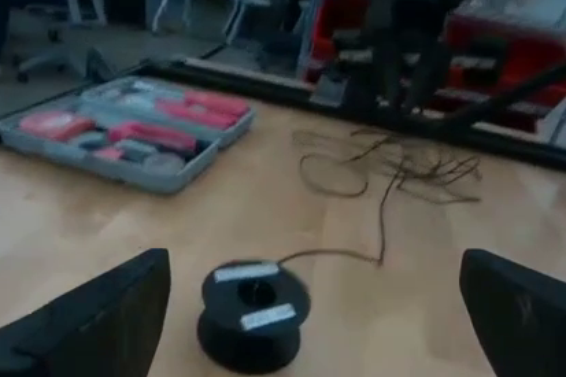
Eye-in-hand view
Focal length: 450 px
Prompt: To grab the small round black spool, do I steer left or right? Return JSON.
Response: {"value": "left"}

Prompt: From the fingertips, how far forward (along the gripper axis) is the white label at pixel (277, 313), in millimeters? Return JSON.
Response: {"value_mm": 126}

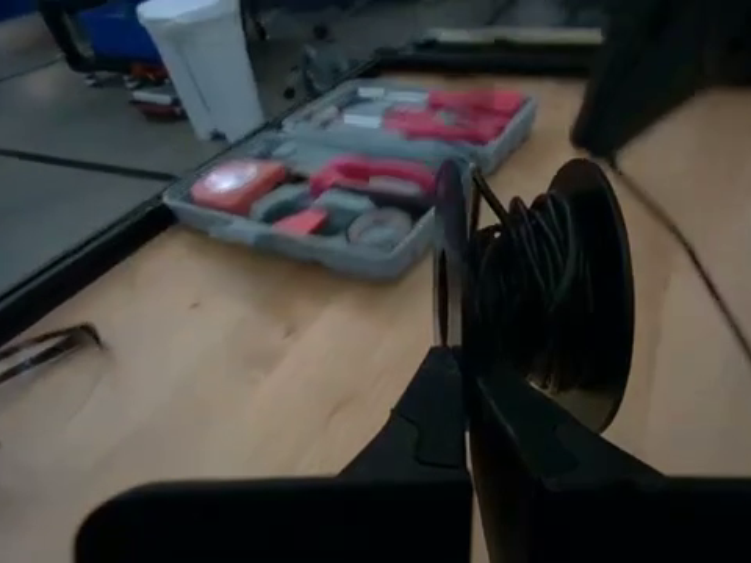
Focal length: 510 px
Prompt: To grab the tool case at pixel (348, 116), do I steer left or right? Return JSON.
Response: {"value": "left"}

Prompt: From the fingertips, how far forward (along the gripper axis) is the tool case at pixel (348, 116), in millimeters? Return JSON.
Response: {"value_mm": 383}

